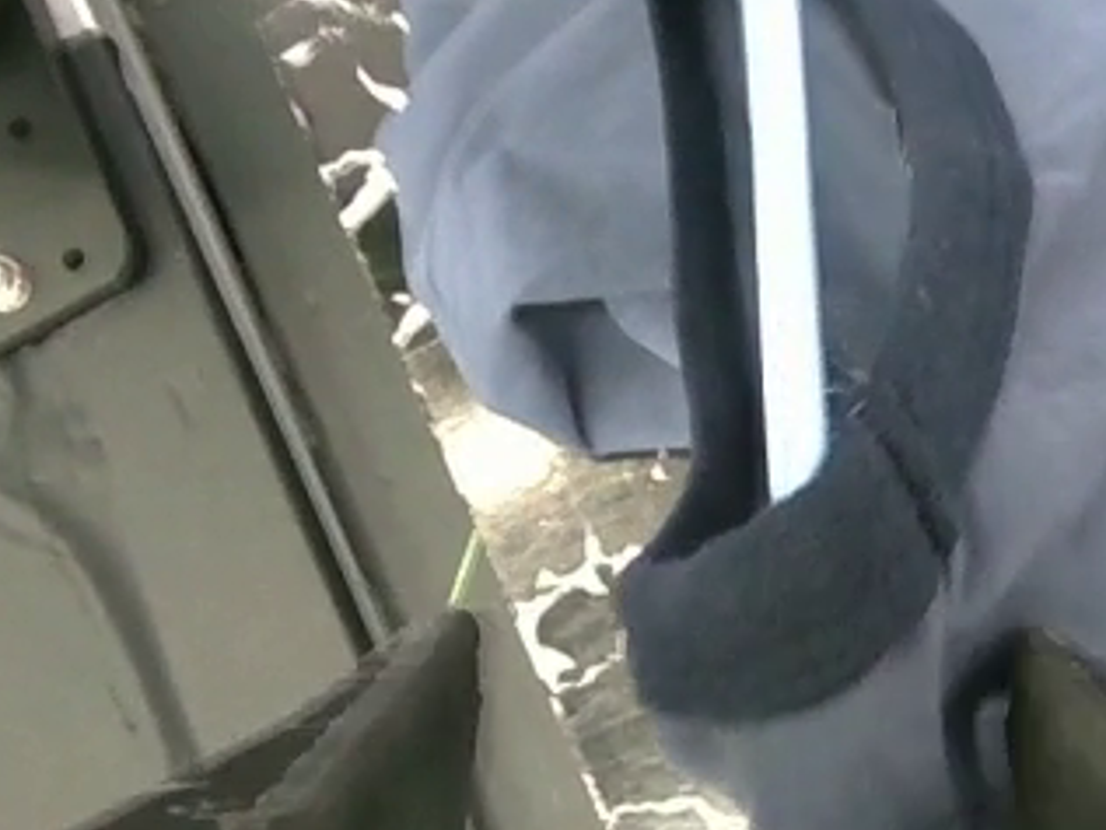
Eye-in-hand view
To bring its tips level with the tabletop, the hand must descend 6.8in.
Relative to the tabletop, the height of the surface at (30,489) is 0.0in.
